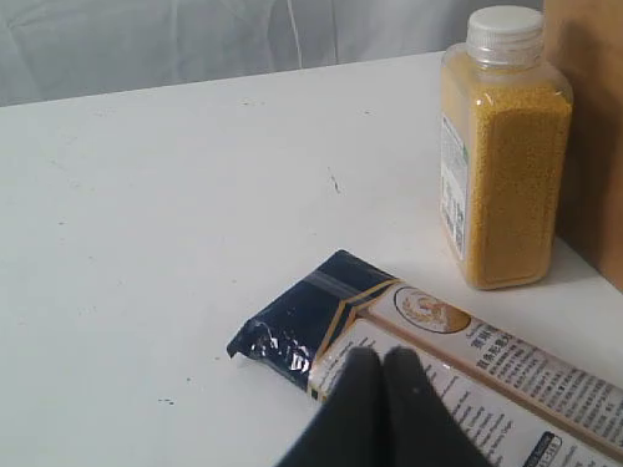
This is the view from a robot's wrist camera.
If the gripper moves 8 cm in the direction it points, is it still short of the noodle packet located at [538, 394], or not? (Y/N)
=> Y
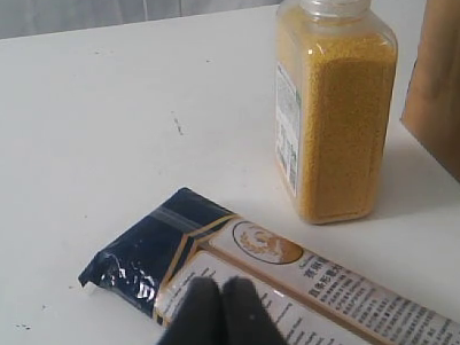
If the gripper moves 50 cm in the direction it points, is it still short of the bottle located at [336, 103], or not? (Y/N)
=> N
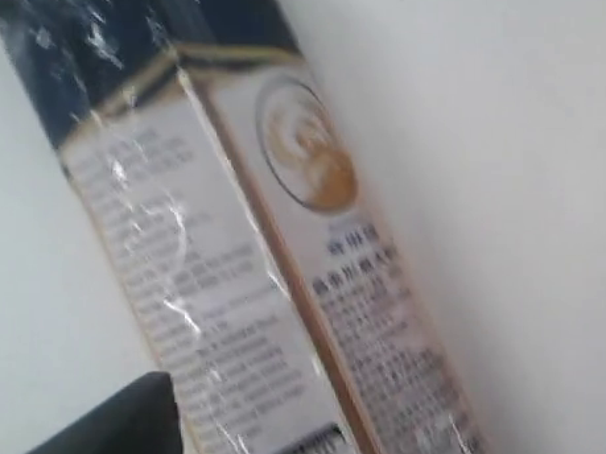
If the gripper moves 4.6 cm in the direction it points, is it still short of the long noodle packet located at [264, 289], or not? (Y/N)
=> Y
